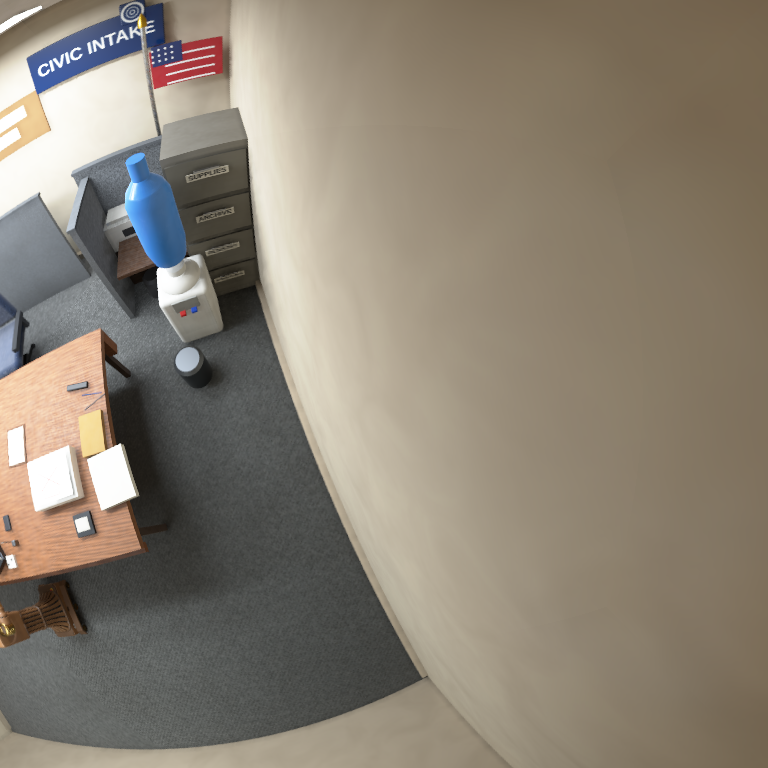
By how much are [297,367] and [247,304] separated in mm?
1313

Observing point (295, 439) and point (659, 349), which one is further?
point (295, 439)

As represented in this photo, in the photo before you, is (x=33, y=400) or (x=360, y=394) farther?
(x=33, y=400)

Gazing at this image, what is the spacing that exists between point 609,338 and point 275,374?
2914 millimetres

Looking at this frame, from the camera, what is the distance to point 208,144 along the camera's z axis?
151.8 centimetres

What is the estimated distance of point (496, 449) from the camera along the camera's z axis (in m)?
0.431

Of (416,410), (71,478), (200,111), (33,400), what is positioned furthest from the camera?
(200,111)

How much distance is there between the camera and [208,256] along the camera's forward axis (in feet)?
7.940

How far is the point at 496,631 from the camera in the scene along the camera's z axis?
0.599 meters

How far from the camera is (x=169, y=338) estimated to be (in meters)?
2.737

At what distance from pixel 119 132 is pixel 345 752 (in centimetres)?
579.7

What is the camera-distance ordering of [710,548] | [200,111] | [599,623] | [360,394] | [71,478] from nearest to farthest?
[710,548], [599,623], [360,394], [71,478], [200,111]

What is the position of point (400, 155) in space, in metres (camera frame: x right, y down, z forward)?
(0.023, -0.325, 0.391)

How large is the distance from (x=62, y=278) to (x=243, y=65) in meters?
3.201

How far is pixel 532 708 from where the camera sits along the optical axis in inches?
20.25

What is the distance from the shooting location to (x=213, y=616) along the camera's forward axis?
6.715ft

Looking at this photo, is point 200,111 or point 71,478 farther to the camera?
point 200,111

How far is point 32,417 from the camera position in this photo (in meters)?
1.498

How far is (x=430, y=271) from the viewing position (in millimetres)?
438

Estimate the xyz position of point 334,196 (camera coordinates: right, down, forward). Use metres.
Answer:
(-0.112, -0.423, 0.655)

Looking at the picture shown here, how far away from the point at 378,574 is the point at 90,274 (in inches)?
174.60

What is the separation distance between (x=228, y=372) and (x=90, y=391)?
1.288 metres

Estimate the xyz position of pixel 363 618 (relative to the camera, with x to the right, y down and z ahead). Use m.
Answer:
(-0.177, 2.029, 2.350)
